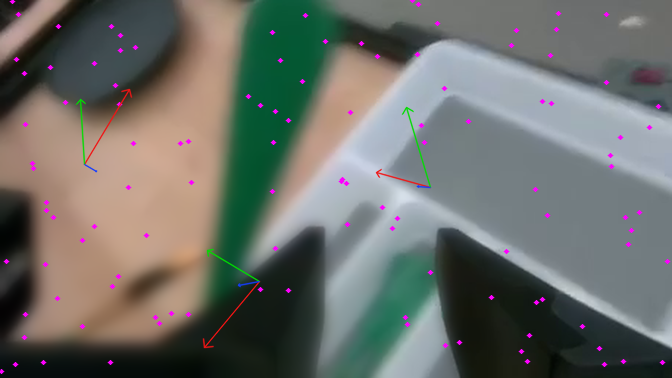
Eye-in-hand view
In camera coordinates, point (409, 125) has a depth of 0.39 m.
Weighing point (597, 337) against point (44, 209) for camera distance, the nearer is point (597, 337).
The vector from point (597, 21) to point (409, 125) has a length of 1.32 m.
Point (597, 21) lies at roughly 1.40 m from the camera.
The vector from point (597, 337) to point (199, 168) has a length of 0.43 m.
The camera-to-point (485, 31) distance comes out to 1.51 m.
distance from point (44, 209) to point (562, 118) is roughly 0.51 m
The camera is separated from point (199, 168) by 0.46 m.
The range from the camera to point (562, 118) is 0.34 m.
